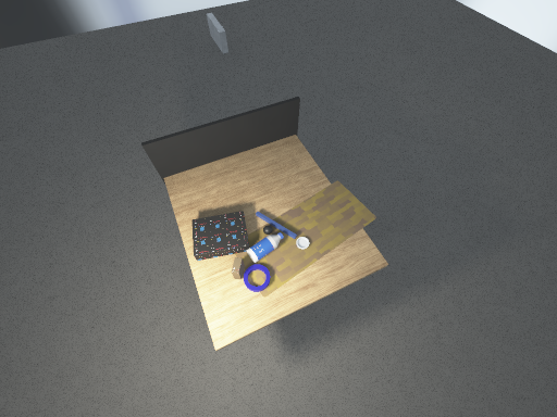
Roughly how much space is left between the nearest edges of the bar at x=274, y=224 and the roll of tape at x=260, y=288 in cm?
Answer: 18.5 cm
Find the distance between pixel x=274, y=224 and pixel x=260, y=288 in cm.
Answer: 29.3 cm
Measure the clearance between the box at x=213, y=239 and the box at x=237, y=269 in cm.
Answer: 5.2 cm
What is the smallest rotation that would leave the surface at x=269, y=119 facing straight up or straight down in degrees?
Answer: 90 degrees
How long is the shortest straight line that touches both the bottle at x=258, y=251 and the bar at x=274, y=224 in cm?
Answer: 2.6 cm
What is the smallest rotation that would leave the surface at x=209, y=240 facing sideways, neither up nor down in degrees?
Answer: 90 degrees
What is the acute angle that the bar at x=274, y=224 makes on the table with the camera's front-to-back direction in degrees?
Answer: 55 degrees
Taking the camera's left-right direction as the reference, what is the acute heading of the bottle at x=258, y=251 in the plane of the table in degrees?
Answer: 38 degrees
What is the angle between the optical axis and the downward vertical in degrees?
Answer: 32 degrees
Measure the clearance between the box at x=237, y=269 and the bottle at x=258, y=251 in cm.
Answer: 4.0 cm
